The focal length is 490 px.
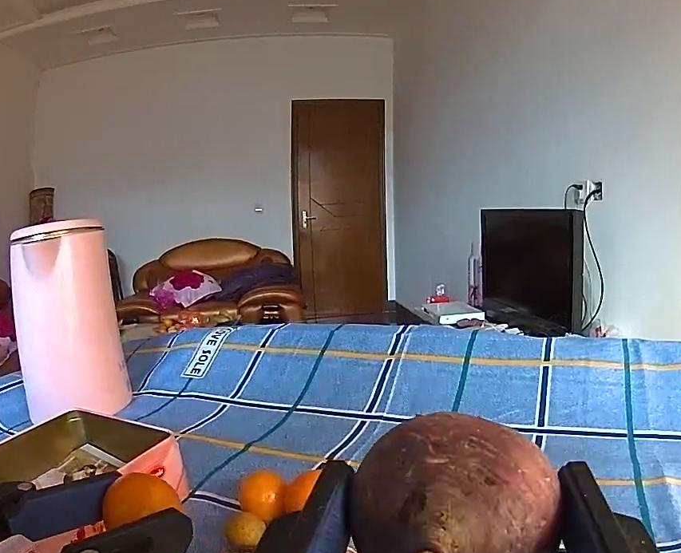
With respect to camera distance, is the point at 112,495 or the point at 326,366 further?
the point at 326,366

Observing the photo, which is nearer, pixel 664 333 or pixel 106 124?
pixel 664 333

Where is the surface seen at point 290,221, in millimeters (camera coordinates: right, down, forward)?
(-475, -512, 4543)

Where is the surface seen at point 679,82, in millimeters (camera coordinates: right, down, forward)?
(975, -644, 1154)

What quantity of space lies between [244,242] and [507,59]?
2.688m

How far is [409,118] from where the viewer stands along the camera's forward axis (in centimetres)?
402.3

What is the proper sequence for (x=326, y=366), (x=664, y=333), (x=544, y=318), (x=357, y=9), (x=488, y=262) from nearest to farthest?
(x=326, y=366) < (x=664, y=333) < (x=544, y=318) < (x=488, y=262) < (x=357, y=9)

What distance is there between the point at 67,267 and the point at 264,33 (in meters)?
4.440

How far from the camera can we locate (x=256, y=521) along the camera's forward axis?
10.23 inches

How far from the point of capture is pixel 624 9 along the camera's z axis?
1341 millimetres

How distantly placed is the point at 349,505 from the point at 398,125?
4.495 metres

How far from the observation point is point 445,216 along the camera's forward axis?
3269 mm

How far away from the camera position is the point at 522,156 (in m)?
2.175

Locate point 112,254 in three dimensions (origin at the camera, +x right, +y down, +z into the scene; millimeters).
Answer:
(-2128, -256, 4198)

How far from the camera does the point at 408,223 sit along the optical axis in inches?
164.11

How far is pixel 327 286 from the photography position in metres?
4.667

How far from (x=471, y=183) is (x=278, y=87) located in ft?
8.072

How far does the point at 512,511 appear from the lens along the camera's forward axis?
83 mm

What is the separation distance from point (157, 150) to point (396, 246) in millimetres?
2464

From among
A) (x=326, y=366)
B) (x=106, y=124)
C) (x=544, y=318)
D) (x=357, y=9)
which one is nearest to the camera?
(x=326, y=366)

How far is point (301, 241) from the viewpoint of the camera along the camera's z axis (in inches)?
181.14

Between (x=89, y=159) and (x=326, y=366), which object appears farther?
(x=89, y=159)

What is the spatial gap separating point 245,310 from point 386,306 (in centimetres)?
174.3
